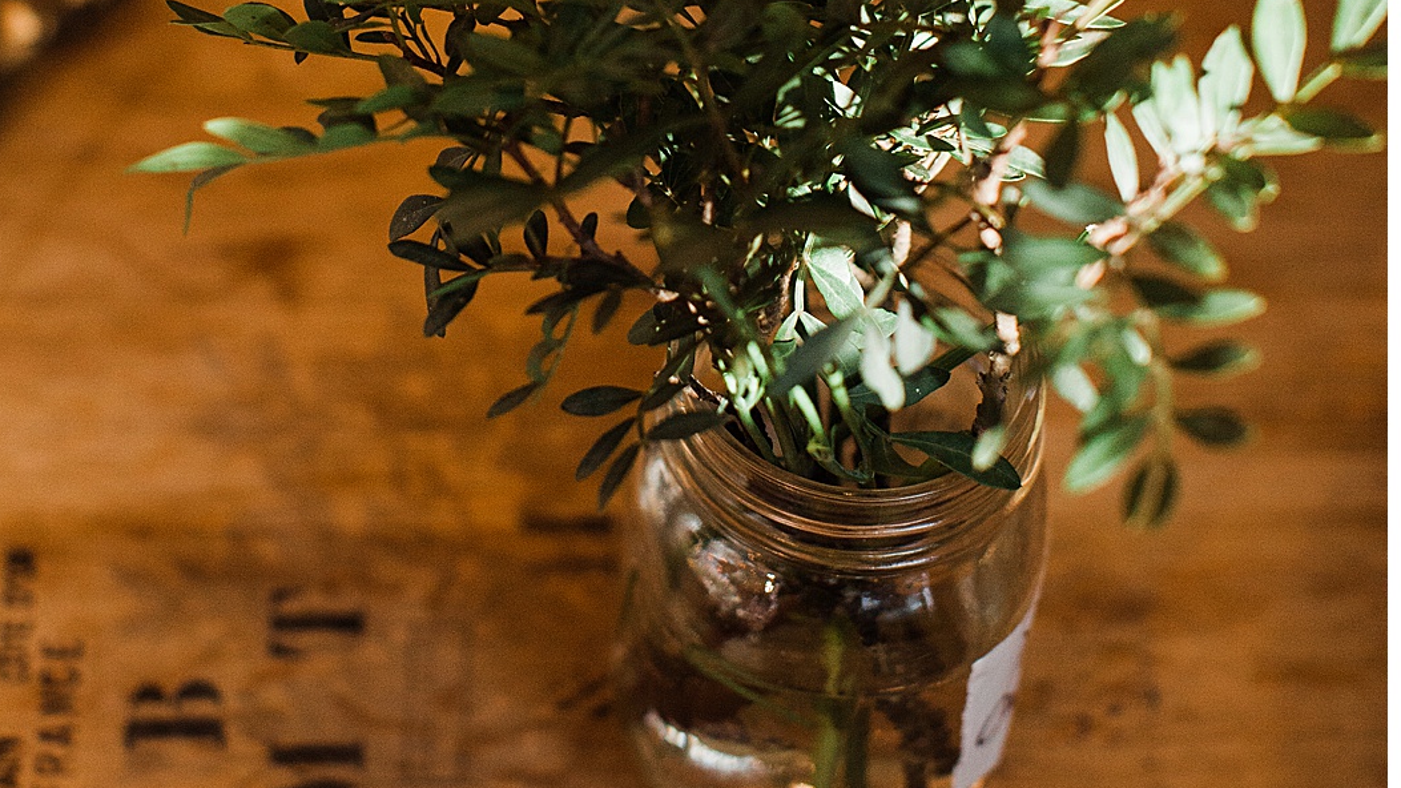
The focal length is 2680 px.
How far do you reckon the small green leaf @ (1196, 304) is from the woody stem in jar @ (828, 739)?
Approximately 173 millimeters.

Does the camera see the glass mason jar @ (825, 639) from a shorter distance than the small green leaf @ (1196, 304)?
No.

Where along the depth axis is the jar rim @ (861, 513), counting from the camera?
Approximately 518 millimeters.

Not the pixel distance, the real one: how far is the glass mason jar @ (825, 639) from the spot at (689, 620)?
Approximately 33 millimeters.

